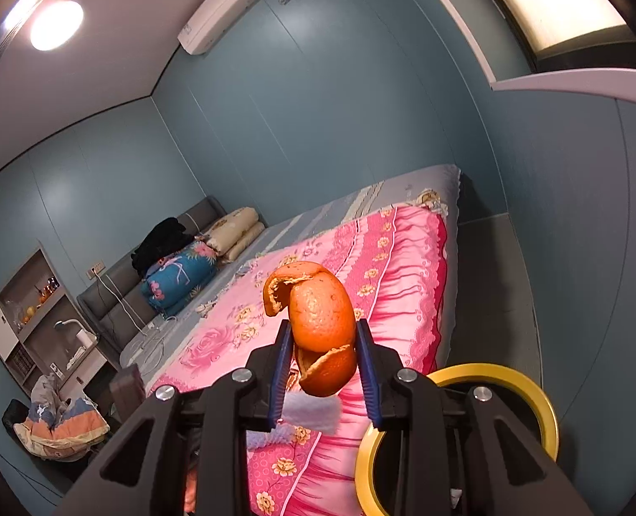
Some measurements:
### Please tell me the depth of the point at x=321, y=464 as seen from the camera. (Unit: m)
0.35 meters

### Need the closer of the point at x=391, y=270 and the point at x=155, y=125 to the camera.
the point at x=391, y=270

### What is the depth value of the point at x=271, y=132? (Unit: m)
1.92 meters

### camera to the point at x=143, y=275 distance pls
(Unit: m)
1.73 meters

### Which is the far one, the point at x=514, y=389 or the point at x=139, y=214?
the point at x=139, y=214

